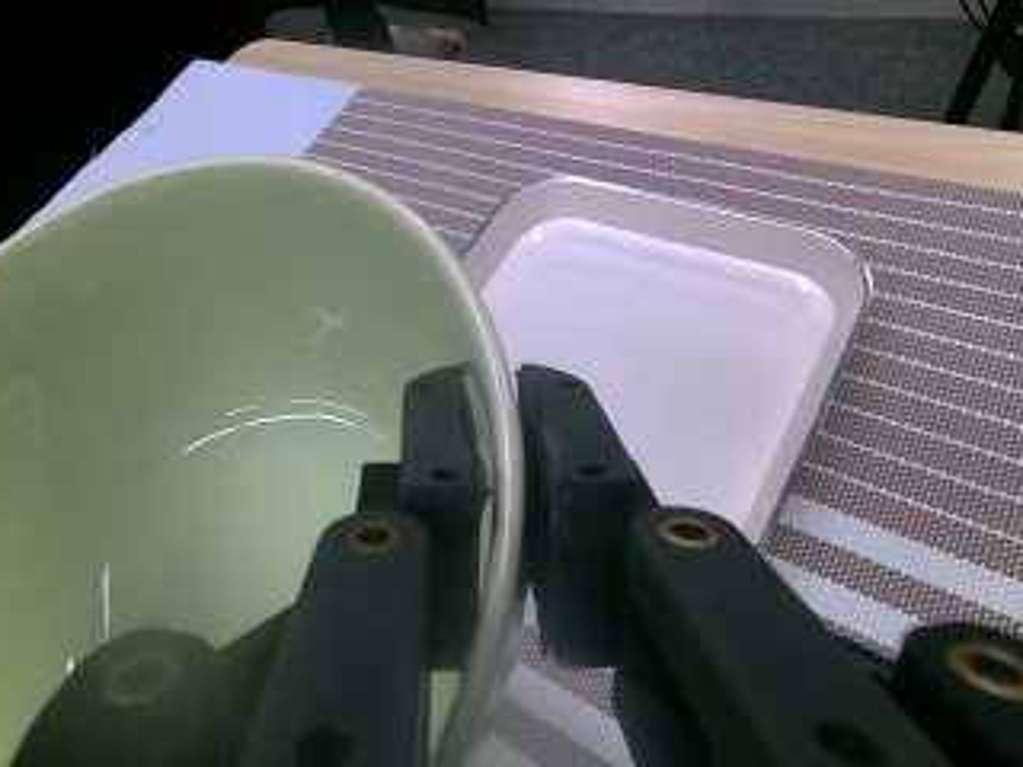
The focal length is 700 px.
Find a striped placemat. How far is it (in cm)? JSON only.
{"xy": [941, 525], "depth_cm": 20.9}
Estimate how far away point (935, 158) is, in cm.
30.4
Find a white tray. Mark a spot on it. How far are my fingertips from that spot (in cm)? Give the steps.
Where the fingertips would meet: at (485, 421), depth ≈ 11.2 cm
White tray: at (688, 302), depth ≈ 27.7 cm
Ahead = object depth − fingertip depth = 27.7 − 11.2 = 16.5 cm
Right of the fingertips ≈ 9.4 cm
Down from the fingertips ≈ -3.8 cm
Distance = √(ahead² + right² + down²) = √(16.5² + 9.4² + (-3.8)²) = 19.4 cm
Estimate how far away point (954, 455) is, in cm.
21.9
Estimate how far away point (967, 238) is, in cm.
25.8
